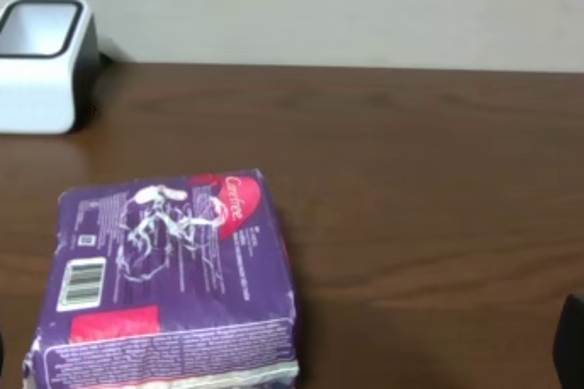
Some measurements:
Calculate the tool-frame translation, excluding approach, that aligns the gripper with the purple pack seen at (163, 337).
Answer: left by 43 mm, then down by 89 mm
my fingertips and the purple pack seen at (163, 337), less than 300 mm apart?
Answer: yes
